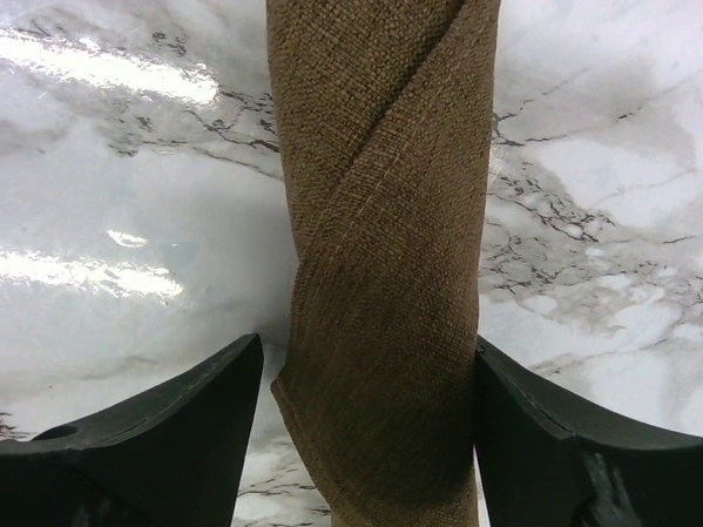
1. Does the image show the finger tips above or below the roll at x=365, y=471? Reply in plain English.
In the image, the finger tips are above the roll at x=365, y=471.
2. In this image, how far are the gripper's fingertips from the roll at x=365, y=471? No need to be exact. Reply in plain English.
I estimate 40 mm.
